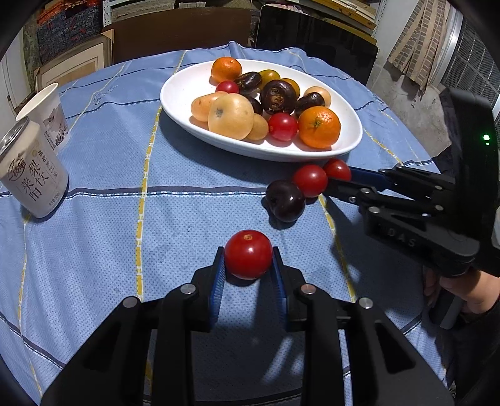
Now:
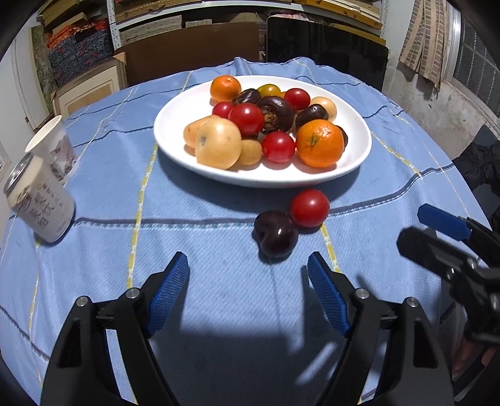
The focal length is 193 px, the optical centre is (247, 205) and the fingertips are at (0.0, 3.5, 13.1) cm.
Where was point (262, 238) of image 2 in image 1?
[273, 204]
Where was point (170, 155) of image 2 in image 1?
[184, 125]
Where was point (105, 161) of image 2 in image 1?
[101, 132]
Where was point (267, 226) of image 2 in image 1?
[280, 193]
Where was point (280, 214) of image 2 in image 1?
[290, 183]
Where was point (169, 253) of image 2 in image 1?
[181, 220]
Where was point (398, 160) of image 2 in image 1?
[383, 151]
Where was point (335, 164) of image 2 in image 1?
[330, 146]
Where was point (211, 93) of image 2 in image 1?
[211, 73]
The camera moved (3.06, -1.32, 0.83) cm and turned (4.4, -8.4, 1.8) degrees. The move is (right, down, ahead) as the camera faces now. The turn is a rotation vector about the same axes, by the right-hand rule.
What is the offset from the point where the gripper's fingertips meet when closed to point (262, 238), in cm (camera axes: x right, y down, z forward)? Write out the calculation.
In image 1: (273, 204)
Lens distortion: small
Corrected for the turn = (273, 204) rotated by (-4.4, 8.4, -1.8) degrees = (303, 218)
Parallax in x = 303 - 262 = 41 px
Pixels from centre = 303 - 247 = 56 px
Depth = (focal length * move right - pixels from centre * move ahead) / parallax = (193 * 3.06 - 56 * 0.83) / 41 = (590.58 - 46.48) / 41 = 544.1 / 41 = 13.3 cm
Right of the camera = (x - centre x) * depth / focal length = (262 - 247) * 13.3 / 193 = 1.0 cm
Down from the camera = (y - centre y) * depth / focal length = (238 - 205) * 13.3 / 193 = 2.3 cm
From the fingertips = (right, down, depth) - fingertips = (1.0, 2.3, 13.3) - (0.0, 3.5, 13.1) = (1.0, -1.2, 0.2) cm
Between the fingers? maybe
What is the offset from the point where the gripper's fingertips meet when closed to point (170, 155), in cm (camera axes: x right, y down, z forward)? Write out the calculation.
In image 1: (184, 125)
Lens distortion: significant, but it mostly cancels in the depth
Corrected for the turn = (184, 125) rotated by (-4.4, 8.4, -1.8) degrees = (213, 146)
Parallax in x = 213 - 170 = 43 px
Pixels from centre = 213 - 247 = -34 px
Depth = (focal length * move right - pixels from centre * move ahead) / parallax = (193 * 3.06 - (-34) * 0.83) / 43 = (590.58 - (-28.22)) / 43 = 618.8 / 43 = 14.4 cm
Right of the camera ≈ -6.2 cm
Down from the camera ≈ -4.1 cm
From the fingertips = (right, down, depth) - fingertips = (-6.2, -4.1, 14.4) - (0.0, 3.5, 13.1) = (-6.2, -7.6, 1.3) cm
Between the fingers? no
